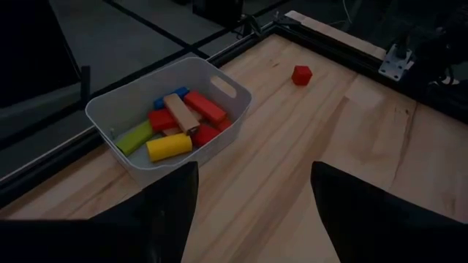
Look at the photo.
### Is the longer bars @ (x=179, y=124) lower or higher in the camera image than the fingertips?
higher

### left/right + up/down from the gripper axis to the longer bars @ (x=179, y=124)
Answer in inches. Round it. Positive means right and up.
(-4, -2)

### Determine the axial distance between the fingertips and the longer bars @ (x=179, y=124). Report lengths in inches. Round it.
9

